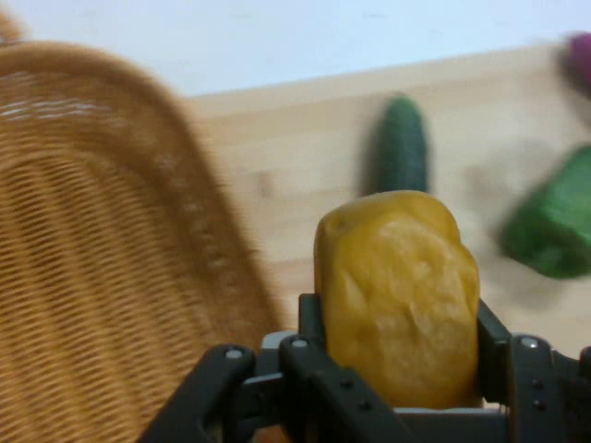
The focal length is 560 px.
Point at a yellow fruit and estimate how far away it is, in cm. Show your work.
Pixel: (397, 296)
Edge pixels: (321, 299), (478, 299)
Apparent span = 478 - 321 = 157 px
Actual span ~ 4.2 cm
Depth = focal length * actual span / apparent span = 560 * 4.2 / 157 = 15.0 cm
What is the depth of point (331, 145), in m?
0.418
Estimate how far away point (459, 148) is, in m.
0.413
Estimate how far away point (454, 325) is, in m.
0.145
